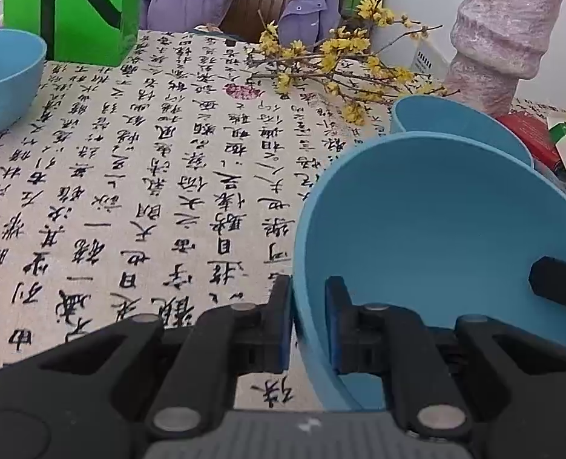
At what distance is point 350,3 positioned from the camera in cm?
178.9

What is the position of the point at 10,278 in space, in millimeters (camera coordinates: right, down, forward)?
(-185, 38, 268)

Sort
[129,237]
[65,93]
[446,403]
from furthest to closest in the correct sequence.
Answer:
[65,93], [129,237], [446,403]

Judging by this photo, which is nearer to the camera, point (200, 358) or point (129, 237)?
point (200, 358)

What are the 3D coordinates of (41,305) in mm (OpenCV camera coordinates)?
(-156, 52, 261)

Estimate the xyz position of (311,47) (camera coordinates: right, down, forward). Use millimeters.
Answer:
(73, -482, 1132)

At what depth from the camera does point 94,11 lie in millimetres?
465

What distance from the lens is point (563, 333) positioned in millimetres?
169

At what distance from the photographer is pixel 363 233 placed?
188 millimetres

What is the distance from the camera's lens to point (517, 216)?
0.626 feet

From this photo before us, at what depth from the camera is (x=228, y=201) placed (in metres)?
0.372

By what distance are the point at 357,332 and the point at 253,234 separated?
252 millimetres

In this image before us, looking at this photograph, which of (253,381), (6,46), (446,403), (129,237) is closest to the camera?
(446,403)

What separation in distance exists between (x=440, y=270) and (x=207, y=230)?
0.193m

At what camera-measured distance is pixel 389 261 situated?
0.197m

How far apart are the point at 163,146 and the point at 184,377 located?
36.4cm

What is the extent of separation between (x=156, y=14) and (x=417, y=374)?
3.886ft

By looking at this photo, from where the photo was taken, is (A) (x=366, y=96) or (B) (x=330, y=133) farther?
(A) (x=366, y=96)

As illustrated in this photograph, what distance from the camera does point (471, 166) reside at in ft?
0.615

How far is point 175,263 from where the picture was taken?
313 millimetres

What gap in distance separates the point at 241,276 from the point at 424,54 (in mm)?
1404

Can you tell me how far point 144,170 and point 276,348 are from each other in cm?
31.4

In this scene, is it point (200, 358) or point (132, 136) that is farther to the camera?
point (132, 136)
